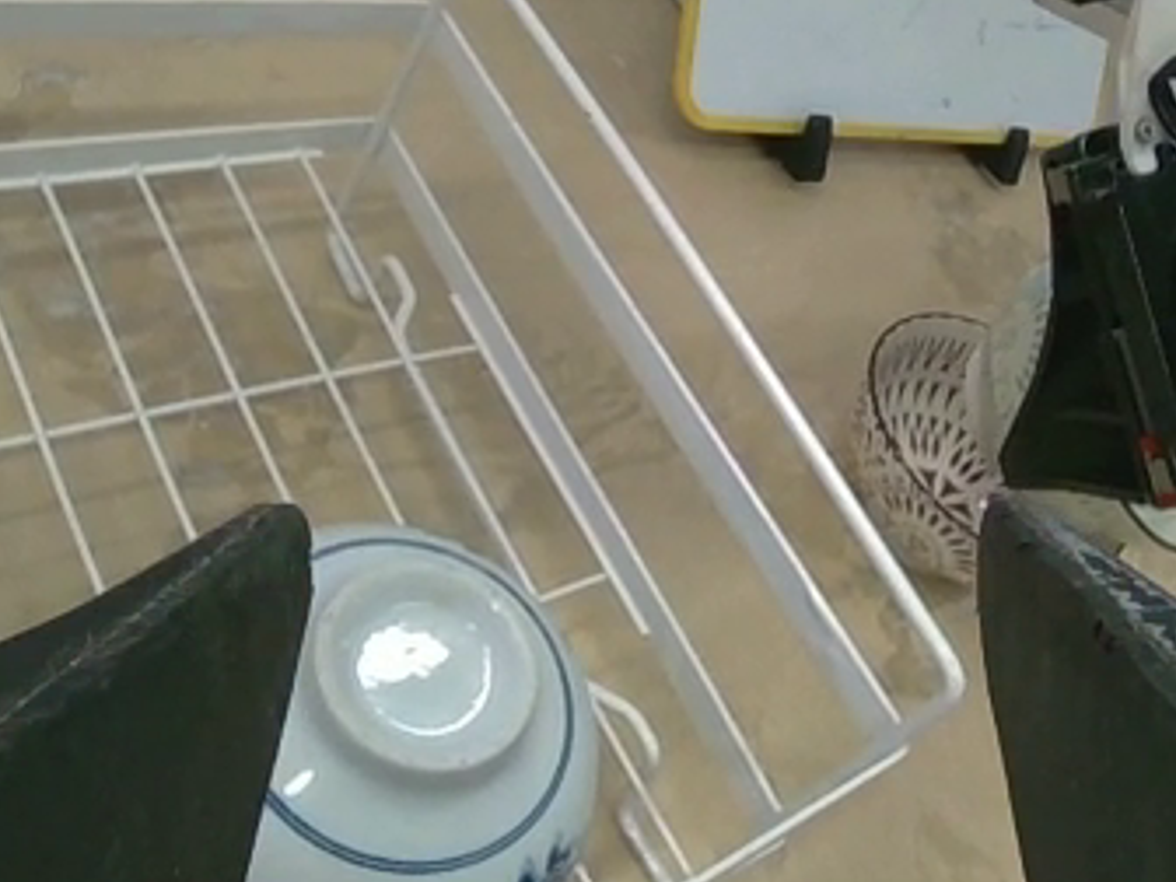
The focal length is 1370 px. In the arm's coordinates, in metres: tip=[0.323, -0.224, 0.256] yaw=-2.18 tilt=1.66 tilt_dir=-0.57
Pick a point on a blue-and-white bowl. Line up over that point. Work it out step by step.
Blue-and-white bowl: at (425, 824)
Spot straight below the gripper: below the image
Gap right in the image ≈ 0.018 m
Gap up in the image ≈ 0.038 m
Image right, in the arm's axes = (cos(yaw), sin(yaw)) = (cos(-2.18), sin(-2.18)) = (-0.572, -0.820)
Image up, in the arm's axes = (-sin(yaw), cos(yaw)) = (0.820, -0.572)
Move = gap right * image right + gap up * image up = 0.018 * (-0.572, -0.820) + 0.038 * (0.820, -0.572) = (0.021, -0.036) m
New position = tip + move = (0.323, -0.224) + (0.021, -0.036) = (0.344, -0.260) m
Length of the move = sqrt(0.021^2 + (-0.036)^2) = 0.042 m
Lined up already (within 0.02 m)? 0.042 >= 0.02, so no
